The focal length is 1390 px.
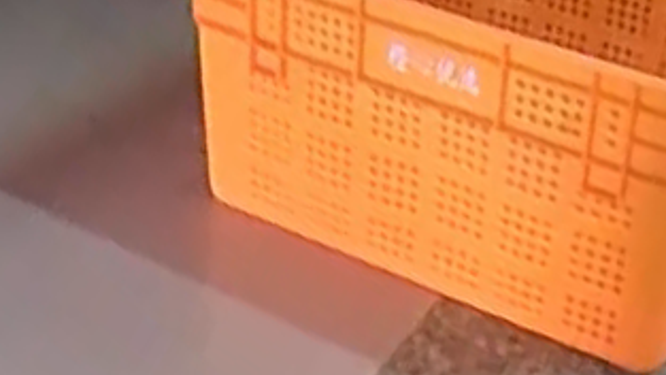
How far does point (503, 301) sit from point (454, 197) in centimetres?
12.5

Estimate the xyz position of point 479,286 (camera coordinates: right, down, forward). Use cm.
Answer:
(14.9, 10.1, 140.6)

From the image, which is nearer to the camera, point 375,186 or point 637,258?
point 637,258

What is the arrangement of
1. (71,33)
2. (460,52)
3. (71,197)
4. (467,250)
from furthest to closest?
(71,33), (71,197), (467,250), (460,52)

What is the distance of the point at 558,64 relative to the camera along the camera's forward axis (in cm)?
118.9

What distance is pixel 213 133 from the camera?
5.053ft

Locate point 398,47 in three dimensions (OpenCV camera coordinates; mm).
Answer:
(61, -130, 1292)

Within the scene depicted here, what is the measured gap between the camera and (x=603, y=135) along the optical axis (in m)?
1.203

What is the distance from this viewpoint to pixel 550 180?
1.281 m

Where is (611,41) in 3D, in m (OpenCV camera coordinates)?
(0.329, -0.172, 1.622)

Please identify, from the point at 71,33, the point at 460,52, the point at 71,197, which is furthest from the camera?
the point at 71,33

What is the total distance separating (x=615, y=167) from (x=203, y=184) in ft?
1.963

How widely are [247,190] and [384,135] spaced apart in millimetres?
235

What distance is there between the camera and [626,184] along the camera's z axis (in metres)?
1.224

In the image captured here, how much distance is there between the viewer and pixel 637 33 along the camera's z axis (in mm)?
1600

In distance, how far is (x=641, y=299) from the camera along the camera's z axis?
4.235 ft

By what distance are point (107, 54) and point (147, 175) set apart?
0.264m

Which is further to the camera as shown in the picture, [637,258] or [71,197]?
[71,197]

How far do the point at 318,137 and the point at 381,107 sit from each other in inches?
3.91

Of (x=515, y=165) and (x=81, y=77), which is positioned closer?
(x=515, y=165)

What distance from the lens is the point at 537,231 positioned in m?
1.325

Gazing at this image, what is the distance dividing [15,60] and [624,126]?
3.444ft

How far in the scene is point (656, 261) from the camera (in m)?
1.256
